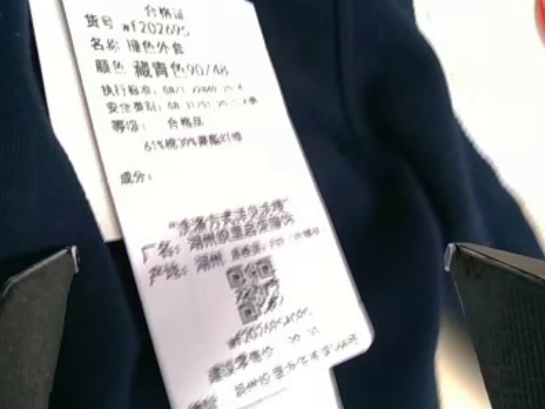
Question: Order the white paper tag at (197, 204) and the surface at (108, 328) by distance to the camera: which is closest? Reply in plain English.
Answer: Comparing the white paper tag at (197, 204) and the surface at (108, 328), the smaller distance from the camera belongs to the surface at (108, 328).

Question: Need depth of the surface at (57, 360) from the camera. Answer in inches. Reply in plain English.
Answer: The distance from the camera to the surface at (57, 360) is 3.5 inches.

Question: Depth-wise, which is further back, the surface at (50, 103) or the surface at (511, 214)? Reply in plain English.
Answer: Of the pair the surface at (50, 103) and the surface at (511, 214), the one farther out is the surface at (511, 214).

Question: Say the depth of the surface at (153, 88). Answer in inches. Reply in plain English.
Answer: The camera depth at the surface at (153, 88) is 5.0 inches.

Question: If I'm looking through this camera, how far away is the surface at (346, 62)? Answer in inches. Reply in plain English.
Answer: The camera is separated from the surface at (346, 62) by 6.5 inches.

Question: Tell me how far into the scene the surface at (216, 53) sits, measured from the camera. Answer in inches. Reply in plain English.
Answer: Measured from the camera, the surface at (216, 53) is 5.8 inches away.

